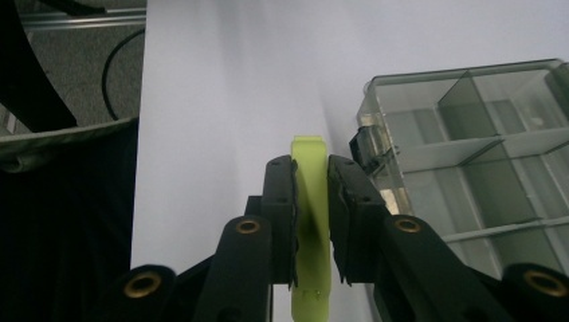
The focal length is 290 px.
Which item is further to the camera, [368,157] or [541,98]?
[541,98]

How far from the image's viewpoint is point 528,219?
0.15m

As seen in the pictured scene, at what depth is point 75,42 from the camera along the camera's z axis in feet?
3.36

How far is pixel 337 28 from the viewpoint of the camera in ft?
0.80

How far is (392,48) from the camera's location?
0.783 ft

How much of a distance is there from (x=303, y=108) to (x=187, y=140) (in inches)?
3.37

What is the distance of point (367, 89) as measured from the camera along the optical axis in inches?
7.00

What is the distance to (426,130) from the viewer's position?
0.687 feet

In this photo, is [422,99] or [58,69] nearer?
[422,99]

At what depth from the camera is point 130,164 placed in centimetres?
28.9

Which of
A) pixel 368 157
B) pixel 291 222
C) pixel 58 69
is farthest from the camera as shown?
pixel 58 69

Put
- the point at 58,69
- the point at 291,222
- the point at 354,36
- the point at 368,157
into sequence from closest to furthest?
the point at 291,222
the point at 368,157
the point at 354,36
the point at 58,69

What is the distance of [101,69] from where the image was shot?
3.236 feet

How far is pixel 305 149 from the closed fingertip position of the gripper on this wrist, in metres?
0.02

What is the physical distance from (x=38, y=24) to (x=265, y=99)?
128.2 cm

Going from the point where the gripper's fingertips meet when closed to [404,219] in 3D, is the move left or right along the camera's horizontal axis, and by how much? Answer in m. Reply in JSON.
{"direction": "right", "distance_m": 0.020}

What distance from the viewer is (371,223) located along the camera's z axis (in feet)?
0.23

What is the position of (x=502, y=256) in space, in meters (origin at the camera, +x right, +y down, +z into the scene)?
(0.129, 0.057, 0.171)

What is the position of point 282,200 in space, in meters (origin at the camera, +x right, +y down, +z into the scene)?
(0.000, 0.010, 0.073)

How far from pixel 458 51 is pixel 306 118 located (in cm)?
14.5

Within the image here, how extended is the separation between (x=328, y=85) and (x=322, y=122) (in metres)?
0.03

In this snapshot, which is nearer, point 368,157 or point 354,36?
point 368,157

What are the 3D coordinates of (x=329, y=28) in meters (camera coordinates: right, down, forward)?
(0.038, -0.111, 0.244)

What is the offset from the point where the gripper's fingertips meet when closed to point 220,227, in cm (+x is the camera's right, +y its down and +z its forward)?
(-4.8, 3.4, 6.7)

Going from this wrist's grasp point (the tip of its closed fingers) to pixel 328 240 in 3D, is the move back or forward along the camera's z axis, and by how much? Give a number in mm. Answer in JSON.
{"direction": "back", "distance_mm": 24}

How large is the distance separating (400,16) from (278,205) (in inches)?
9.83

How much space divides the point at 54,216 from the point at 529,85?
37.0 centimetres
